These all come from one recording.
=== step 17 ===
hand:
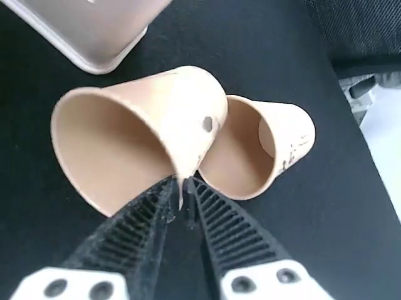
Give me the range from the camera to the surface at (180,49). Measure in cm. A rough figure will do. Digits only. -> 24
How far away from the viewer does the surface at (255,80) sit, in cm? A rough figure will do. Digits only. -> 30
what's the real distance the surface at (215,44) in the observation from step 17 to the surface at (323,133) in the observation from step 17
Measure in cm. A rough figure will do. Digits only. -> 18
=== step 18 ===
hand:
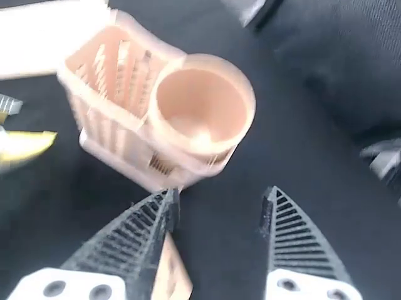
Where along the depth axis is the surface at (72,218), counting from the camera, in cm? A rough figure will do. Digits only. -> 32
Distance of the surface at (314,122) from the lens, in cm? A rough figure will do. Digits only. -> 44
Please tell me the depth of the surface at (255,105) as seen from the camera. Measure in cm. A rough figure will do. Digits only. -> 42
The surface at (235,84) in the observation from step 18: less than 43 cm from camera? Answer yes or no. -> Yes
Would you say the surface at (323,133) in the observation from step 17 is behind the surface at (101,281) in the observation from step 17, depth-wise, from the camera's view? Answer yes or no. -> Yes
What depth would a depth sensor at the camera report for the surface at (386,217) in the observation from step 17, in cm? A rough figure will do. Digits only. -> 41
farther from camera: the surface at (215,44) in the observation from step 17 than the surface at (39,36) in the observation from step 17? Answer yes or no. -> Yes
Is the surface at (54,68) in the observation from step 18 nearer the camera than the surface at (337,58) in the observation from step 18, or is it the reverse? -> surface at (54,68) in the observation from step 18
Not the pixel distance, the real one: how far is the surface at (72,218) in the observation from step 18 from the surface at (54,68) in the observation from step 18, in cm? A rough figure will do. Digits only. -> 19
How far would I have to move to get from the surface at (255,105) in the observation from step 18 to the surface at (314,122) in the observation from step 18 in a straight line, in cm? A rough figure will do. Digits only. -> 10
